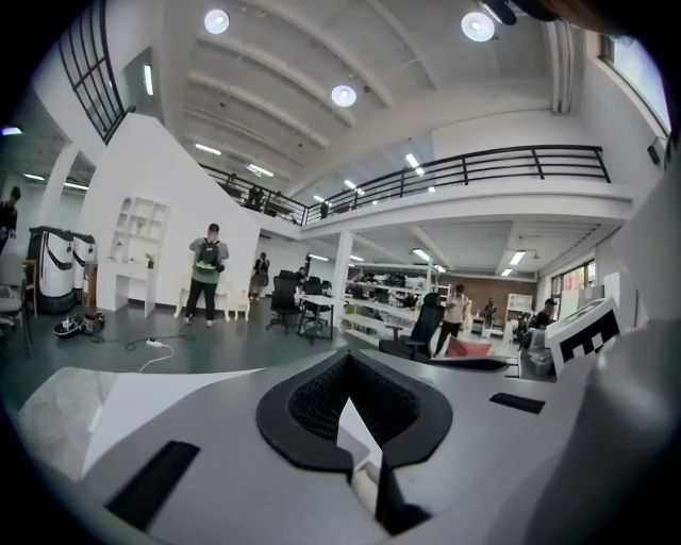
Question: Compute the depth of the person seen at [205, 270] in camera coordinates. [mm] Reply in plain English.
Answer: The person seen at [205, 270] is at a depth of 2261 millimetres.

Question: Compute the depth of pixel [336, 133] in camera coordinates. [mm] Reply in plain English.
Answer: Pixel [336, 133] is at a depth of 4888 millimetres.

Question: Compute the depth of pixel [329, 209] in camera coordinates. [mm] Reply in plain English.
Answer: Pixel [329, 209] is at a depth of 5253 millimetres.

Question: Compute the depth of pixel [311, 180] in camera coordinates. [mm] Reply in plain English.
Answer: Pixel [311, 180] is at a depth of 5917 millimetres.

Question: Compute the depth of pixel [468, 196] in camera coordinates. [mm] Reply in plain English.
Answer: Pixel [468, 196] is at a depth of 2243 millimetres.

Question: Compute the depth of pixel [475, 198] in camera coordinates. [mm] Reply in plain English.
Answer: Pixel [475, 198] is at a depth of 2232 millimetres.

